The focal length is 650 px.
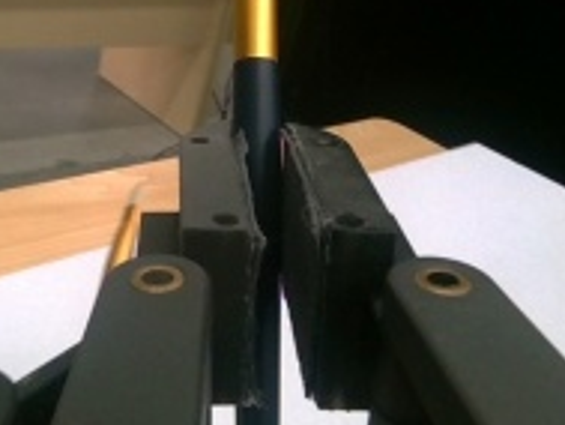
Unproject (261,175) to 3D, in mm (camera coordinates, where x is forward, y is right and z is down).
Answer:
(103, -4, -6)

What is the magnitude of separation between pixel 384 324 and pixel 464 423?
20 millimetres

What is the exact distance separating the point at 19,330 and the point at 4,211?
12.5 cm

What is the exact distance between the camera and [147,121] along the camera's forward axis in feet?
6.96

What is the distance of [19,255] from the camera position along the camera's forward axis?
0.35 meters

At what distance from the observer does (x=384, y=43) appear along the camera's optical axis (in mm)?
1485

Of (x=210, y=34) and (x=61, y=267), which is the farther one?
(x=210, y=34)

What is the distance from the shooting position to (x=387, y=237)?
0.265ft

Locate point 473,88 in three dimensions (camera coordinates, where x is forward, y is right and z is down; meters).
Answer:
(1.345, 0.377, -0.250)

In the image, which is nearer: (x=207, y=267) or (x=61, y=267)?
(x=207, y=267)

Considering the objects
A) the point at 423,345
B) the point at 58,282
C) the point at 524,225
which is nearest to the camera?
the point at 423,345

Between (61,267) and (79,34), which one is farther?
(79,34)

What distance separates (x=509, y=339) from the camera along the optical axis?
68 millimetres

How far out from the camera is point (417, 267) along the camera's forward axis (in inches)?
3.11

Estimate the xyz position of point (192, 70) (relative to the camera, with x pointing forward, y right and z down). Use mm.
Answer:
(1984, -281, -444)

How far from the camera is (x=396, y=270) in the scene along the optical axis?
0.258 feet

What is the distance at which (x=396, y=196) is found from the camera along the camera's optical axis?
506 millimetres

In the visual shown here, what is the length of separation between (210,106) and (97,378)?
2004mm

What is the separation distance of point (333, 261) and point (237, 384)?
0.02 metres

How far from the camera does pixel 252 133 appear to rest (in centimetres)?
10.4

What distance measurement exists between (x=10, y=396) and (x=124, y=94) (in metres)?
2.31

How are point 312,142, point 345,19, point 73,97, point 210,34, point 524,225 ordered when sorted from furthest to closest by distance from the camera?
point 73,97 → point 210,34 → point 345,19 → point 524,225 → point 312,142

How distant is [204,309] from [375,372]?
0.090 feet
